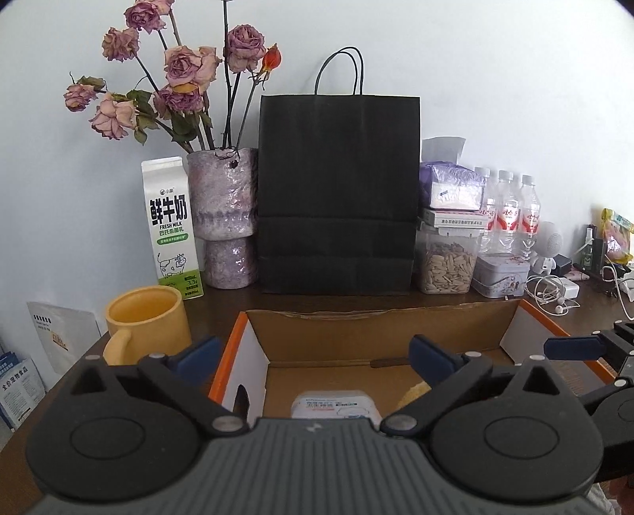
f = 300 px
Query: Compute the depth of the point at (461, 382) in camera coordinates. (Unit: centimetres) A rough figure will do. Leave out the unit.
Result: 7
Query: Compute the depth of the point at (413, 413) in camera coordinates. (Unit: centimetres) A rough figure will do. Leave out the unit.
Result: 6
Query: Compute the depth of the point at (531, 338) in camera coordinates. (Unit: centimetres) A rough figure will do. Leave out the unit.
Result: 26
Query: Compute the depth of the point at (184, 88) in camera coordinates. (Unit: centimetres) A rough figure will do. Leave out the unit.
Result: 31
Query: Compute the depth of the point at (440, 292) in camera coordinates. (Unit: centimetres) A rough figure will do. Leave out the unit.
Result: 48
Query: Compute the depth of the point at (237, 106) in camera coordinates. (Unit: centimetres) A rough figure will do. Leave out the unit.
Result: 48
